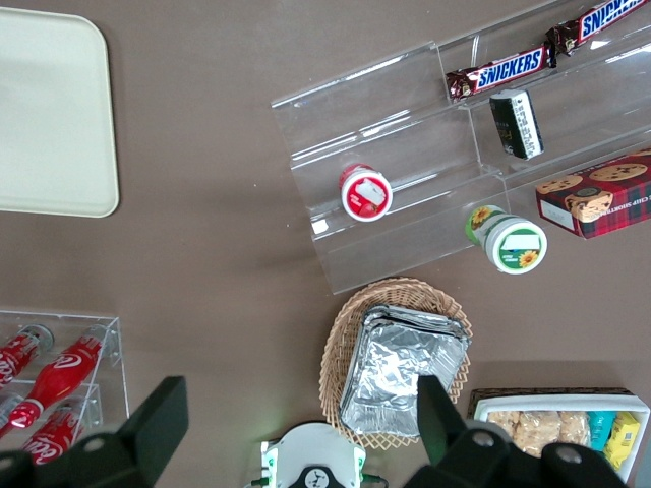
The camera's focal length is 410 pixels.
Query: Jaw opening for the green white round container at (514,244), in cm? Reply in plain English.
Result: Around 4.9 centimeters, I'd say.
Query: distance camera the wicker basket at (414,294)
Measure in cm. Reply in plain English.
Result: It's roughly 62.1 centimeters from the lens.
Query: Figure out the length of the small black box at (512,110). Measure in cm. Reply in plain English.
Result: 7.8 centimeters or so.
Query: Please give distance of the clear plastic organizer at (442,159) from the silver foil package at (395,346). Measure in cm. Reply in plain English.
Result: Around 27.5 centimeters, point to point.
